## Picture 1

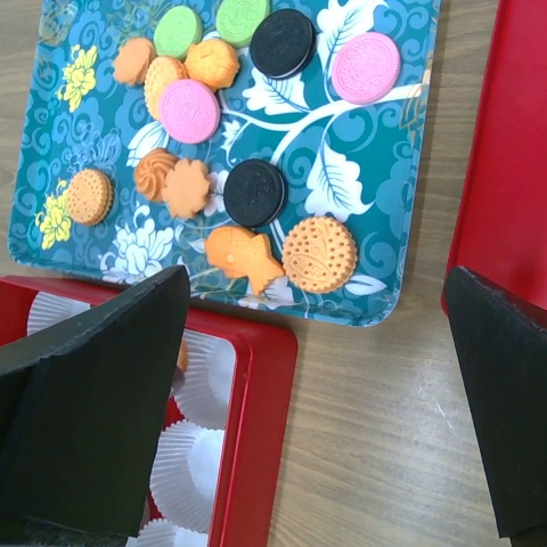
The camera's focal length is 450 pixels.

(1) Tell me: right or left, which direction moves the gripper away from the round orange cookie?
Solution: right
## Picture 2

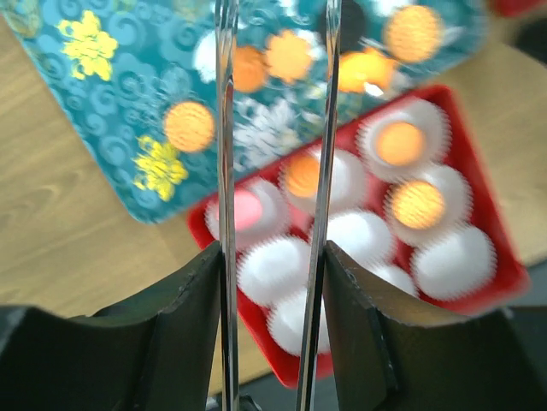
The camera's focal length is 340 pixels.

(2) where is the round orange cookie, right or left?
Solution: left
